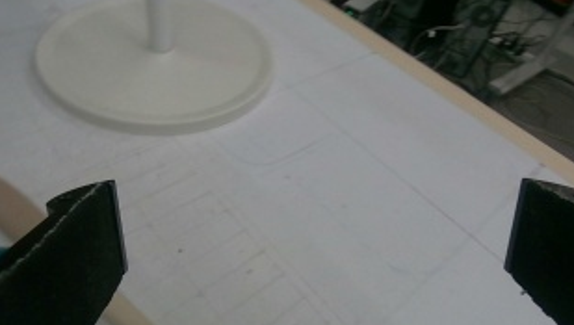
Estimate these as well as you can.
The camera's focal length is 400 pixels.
| range to the spot at pixel (487,8) (m) | 1.540 |
| the spot at pixel (203,205) vs the spot at pixel (374,182) farther | spot at pixel (374,182) |
| camera range to the spot at pixel (383,121) (m) | 0.371 |
| camera proximity the spot at pixel (0,279) vs the spot at pixel (550,110) | spot at pixel (0,279) |
| the spot at pixel (439,32) camera depth (m) | 1.646 |
